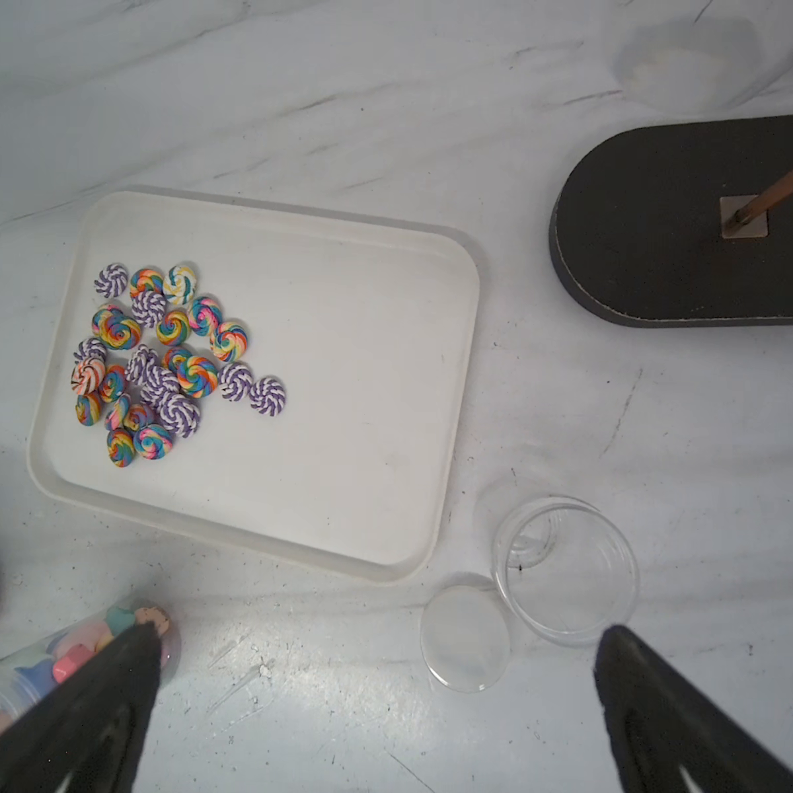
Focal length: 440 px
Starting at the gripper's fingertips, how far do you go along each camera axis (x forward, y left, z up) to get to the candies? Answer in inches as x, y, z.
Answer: [9.1, 6.1, 3.0]
